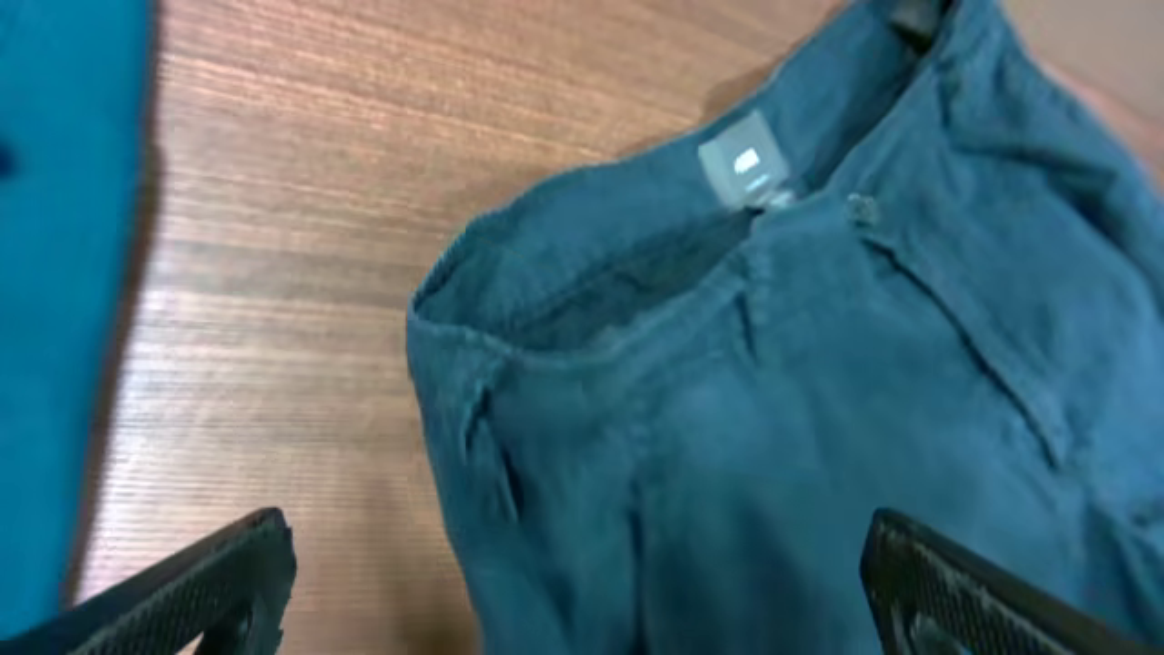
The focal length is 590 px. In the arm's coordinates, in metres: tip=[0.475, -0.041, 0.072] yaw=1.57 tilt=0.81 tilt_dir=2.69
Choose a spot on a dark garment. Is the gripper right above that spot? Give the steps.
Dark garment: pixel (713, 375)
Spot straight below the gripper: (460, 513)
Gap right in the image ≈ 0.087 m
Gap up in the image ≈ 0.046 m
Image right, in the arm's axes = (cos(yaw), sin(yaw)) = (cos(1.57), sin(1.57)) = (0.001, 1.000)
Image up, in the arm's axes = (-sin(yaw), cos(yaw)) = (-1.000, 0.001)
Move = gap right × image right + gap up × image up = 0.087 × (0.001, 1.000) + 0.046 × (-1.000, 0.001) = (-0.046, 0.087) m
Target = tip + move = (0.475, -0.041) + (-0.046, 0.087) = (0.429, 0.046) m
Length of the move = √((-0.046)² + 0.087²) = 0.098 m
Lined up (within 0.02 m)? 0.098 ≥ 0.02, so no
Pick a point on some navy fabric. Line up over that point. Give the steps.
Navy fabric: pixel (75, 42)
Spot straight below the gripper: (460, 513)
Gap right in the image ≈ -0.106 m
Gap up in the image ≈ 0.114 m
Image right, in the arm's axes = (cos(yaw), sin(yaw)) = (cos(1.57), sin(1.57)) = (0.001, 1.000)
Image up, in the arm's axes = (-sin(yaw), cos(yaw)) = (-1.000, 0.001)
Move = gap right × image right + gap up × image up = -0.106 × (0.001, 1.000) + 0.114 × (-1.000, 0.001) = (-0.114, -0.106) m
Target = tip + move = (0.475, -0.041) + (-0.114, -0.106) = (0.361, -0.147) m
Length of the move = √((-0.114)² + (-0.106)²) = 0.156 m
Lined up before moving (within 0.02 m)? 0.156 ≥ 0.02, so no
